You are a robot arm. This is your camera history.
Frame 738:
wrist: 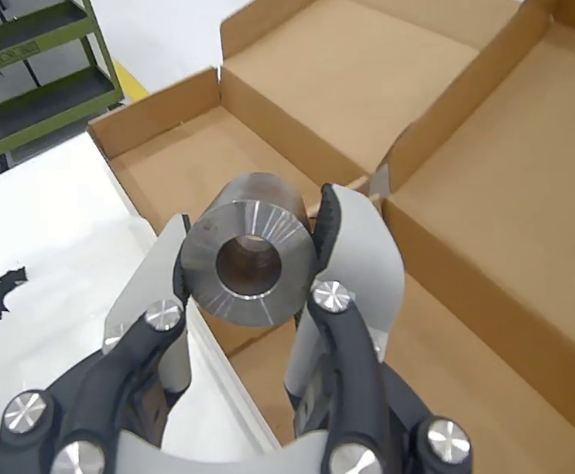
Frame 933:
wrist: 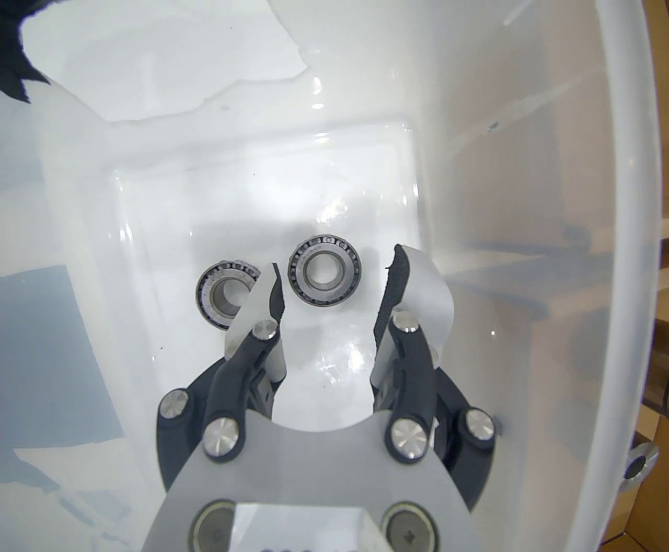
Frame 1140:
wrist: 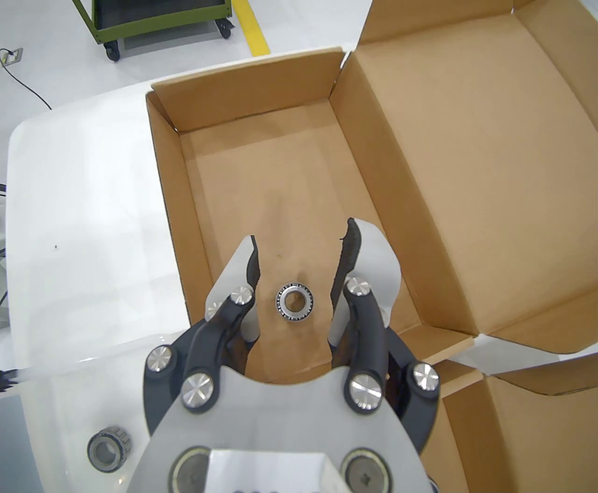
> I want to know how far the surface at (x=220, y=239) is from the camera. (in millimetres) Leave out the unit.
241
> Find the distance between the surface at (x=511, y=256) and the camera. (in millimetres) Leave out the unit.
174
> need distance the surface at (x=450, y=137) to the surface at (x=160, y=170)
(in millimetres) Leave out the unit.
265
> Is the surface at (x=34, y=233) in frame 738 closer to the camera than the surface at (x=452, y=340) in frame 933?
no
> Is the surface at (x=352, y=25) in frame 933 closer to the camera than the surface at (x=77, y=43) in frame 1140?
yes
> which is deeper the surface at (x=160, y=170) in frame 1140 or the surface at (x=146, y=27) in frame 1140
surface at (x=146, y=27) in frame 1140
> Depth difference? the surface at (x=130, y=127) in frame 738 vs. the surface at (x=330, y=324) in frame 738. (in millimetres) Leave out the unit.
416
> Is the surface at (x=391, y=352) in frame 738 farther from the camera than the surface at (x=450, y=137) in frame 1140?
yes
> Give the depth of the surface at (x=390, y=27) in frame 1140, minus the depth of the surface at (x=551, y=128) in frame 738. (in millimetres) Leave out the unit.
-87
